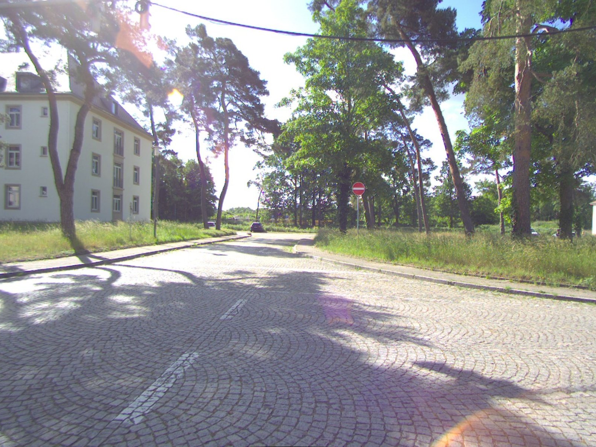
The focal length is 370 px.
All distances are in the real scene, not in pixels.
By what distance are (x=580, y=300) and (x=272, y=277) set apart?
22.9 ft

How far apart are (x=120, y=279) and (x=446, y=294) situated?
7306 millimetres

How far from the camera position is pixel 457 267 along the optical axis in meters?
11.9

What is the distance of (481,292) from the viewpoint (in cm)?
881

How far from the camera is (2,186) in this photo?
1300 inches

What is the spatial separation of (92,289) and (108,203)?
36675mm

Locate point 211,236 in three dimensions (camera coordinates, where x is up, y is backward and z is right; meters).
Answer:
(-0.99, -28.15, -6.71)

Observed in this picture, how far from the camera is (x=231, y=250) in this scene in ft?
56.5

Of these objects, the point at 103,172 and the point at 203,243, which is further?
the point at 103,172

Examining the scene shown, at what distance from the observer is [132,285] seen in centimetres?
763

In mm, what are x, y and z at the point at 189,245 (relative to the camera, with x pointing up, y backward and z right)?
(-1159, -19796, -5877)

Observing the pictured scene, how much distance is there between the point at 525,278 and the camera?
34.3 feet

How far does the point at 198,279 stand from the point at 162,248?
9.78 m

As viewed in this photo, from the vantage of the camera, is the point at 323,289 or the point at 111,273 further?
the point at 111,273

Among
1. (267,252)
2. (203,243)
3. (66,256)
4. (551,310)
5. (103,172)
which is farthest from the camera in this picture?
(103,172)

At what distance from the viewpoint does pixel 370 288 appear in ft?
27.5

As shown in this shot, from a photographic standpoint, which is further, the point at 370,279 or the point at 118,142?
the point at 118,142

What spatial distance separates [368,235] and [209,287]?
9.76 m

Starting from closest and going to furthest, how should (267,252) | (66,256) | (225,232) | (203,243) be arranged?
(66,256) < (267,252) < (203,243) < (225,232)

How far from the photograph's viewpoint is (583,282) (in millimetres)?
9697

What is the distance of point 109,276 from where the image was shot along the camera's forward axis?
9039 millimetres

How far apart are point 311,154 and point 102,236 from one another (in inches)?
483

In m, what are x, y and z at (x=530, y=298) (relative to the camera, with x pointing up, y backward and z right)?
(-1.59, -8.14, 5.10)
